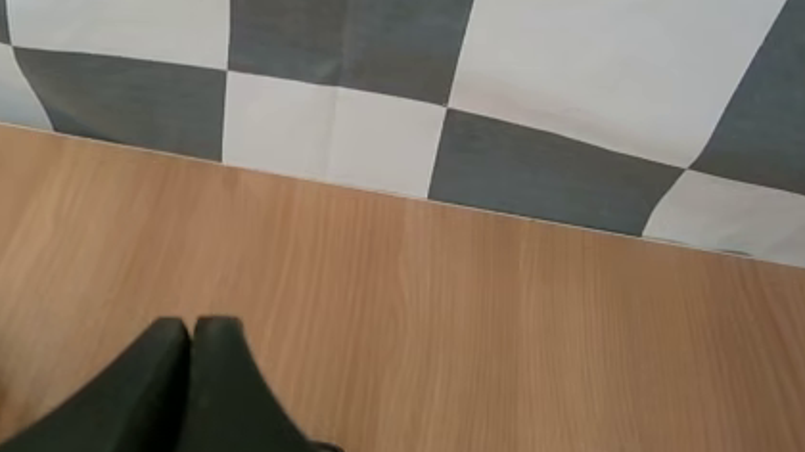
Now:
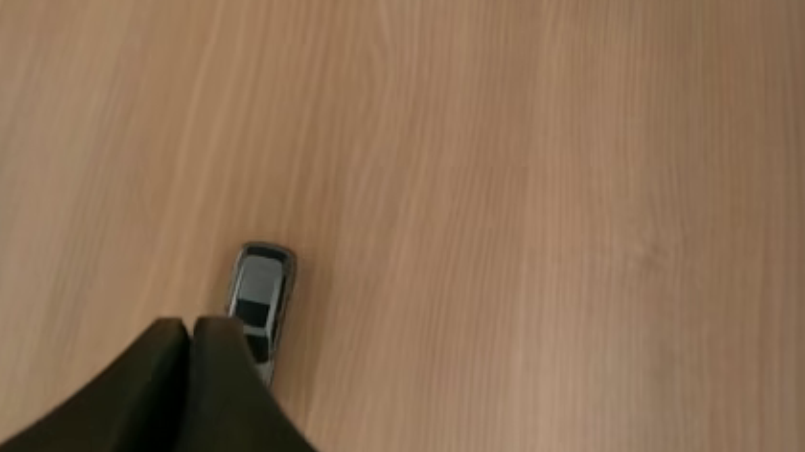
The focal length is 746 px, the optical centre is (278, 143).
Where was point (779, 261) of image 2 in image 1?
out of view
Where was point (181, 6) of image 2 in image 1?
[257, 269]
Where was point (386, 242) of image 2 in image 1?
[412, 447]
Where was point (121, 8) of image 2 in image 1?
[215, 269]
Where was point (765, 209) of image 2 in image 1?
[705, 429]
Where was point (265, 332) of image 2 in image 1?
out of view
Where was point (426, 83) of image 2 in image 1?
[437, 327]
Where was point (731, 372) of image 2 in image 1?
out of view
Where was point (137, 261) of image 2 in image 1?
out of view
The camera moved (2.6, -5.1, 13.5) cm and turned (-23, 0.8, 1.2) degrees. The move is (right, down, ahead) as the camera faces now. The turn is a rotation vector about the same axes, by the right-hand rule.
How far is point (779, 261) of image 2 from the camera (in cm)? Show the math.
Match in image 1: out of view, so can't triangulate
Depth by eye ≈ 33.5 cm
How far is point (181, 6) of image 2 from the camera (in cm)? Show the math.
Match in image 1: (257, 269)
Lens distortion: small
Corrected for the turn = (257, 269) rotated by (23, -0.8, -1.2) degrees = (246, -34)
Parallax in x = 246 - 181 = 65 px
Pixels from centre = 246 - 278 = -32 px
Depth = (focal length · move right - pixels from centre · move ahead) / parallax = (746 · 2.6 - (-32) · 13.5) / 65 = (1939.6 - (-432)) / 65 = 2371.6 / 65 = 36.5 cm
